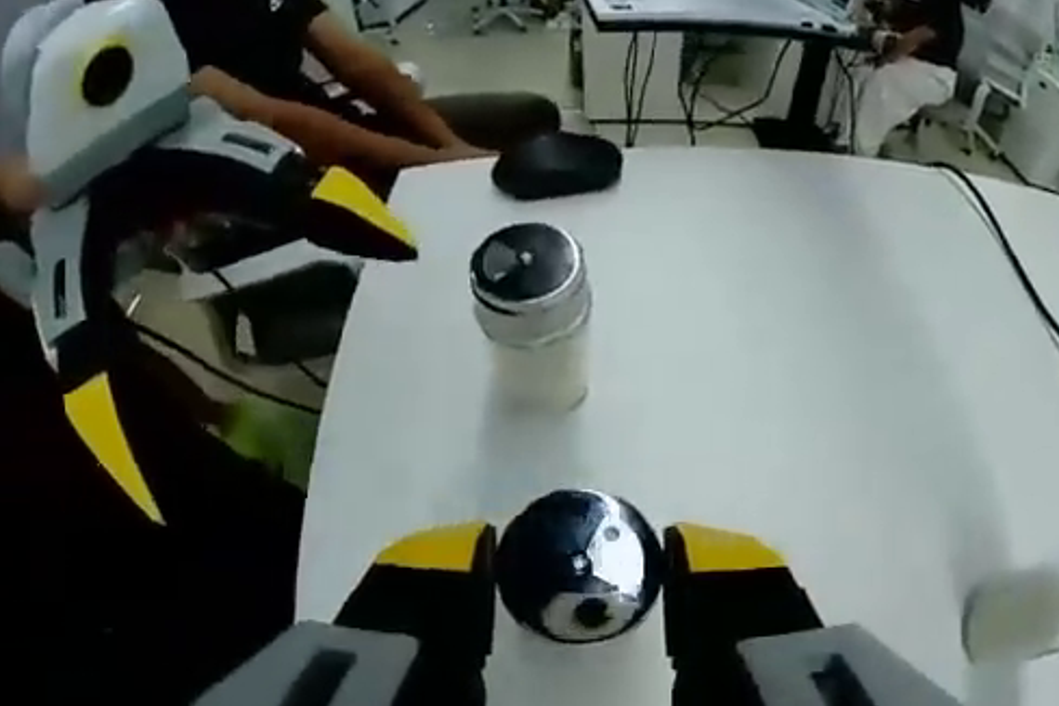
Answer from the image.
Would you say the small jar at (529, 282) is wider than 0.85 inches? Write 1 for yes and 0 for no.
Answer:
1
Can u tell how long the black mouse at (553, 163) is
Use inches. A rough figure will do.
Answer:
4
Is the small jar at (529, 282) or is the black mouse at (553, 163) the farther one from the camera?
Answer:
black mouse
